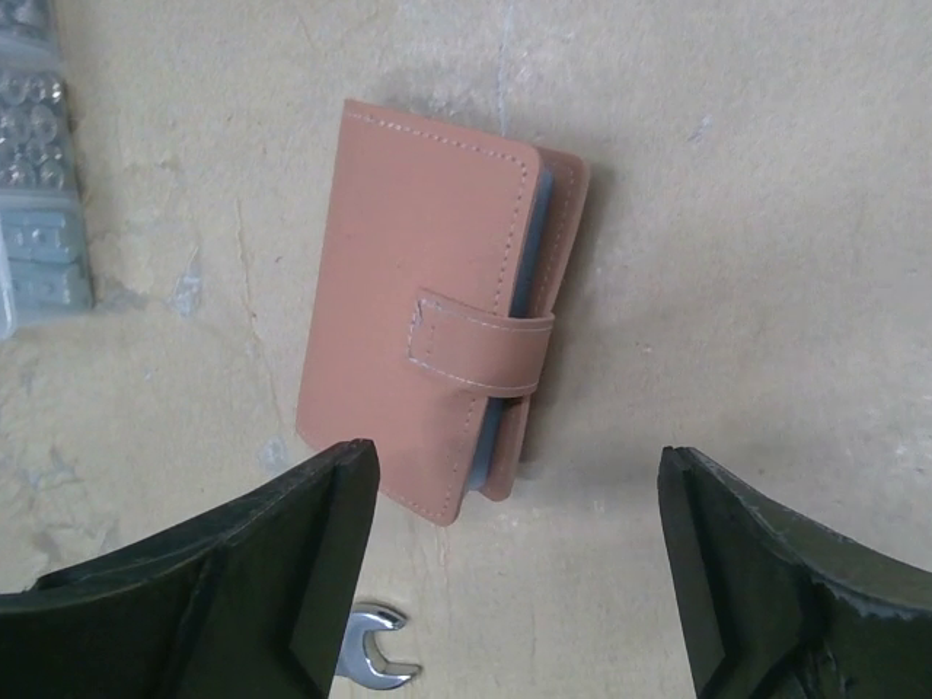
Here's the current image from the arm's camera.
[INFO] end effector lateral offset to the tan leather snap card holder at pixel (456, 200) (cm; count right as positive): -1.5
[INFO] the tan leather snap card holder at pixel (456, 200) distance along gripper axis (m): 0.053
